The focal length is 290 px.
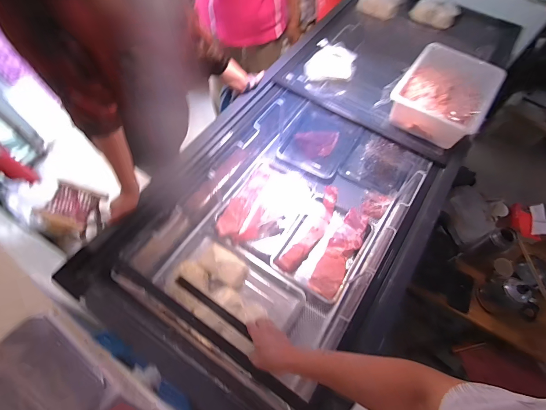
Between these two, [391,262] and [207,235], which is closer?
[391,262]

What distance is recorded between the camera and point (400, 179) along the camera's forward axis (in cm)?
135.4

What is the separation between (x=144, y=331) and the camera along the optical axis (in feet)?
2.421

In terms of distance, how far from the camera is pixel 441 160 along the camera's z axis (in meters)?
1.063

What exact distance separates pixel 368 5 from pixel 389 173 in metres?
0.865

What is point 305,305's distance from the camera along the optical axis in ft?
3.603

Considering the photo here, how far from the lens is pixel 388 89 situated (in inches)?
42.28

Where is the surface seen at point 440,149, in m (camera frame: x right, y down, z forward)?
(0.616, -0.202, 1.051)

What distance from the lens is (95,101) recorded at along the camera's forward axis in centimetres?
71.1

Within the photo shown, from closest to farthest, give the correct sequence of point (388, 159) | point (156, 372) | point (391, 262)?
point (156, 372), point (391, 262), point (388, 159)

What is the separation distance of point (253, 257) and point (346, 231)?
0.401 metres

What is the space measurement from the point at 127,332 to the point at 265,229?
2.191 ft

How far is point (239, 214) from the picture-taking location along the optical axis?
3.911 feet

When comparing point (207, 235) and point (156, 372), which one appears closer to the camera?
point (156, 372)

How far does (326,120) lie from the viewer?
141.5 centimetres

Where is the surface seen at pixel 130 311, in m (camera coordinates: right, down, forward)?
(-0.381, 0.286, 0.774)

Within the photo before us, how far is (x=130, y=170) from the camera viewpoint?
85.3 cm

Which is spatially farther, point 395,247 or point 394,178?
point 394,178

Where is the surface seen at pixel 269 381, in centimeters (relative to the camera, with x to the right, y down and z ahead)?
(-0.9, 43.4, 70.0)

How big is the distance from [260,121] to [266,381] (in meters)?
0.919

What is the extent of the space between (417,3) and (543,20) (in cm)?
97.8

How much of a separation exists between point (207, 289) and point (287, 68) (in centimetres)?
95.3

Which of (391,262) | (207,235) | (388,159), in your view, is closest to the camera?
(391,262)
